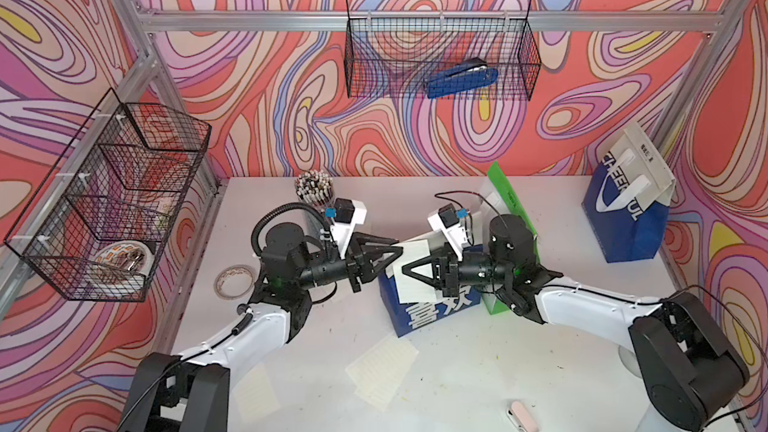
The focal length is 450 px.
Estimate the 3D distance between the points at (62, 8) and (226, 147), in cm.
48.2
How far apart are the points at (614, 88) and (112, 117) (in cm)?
105.8
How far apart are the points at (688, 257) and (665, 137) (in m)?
0.306
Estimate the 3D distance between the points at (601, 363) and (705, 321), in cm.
43.9
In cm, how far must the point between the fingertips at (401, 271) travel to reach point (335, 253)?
13.2
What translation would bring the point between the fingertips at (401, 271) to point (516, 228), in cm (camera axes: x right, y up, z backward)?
18.0, 7.9, 9.6
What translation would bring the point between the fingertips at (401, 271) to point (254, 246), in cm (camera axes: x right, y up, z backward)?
-20.7, 5.3, 16.4
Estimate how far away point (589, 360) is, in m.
0.908
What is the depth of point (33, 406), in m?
0.673
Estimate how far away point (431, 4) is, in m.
0.916
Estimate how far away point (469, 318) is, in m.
0.940
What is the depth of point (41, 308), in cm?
69.0
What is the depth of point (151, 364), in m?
0.459
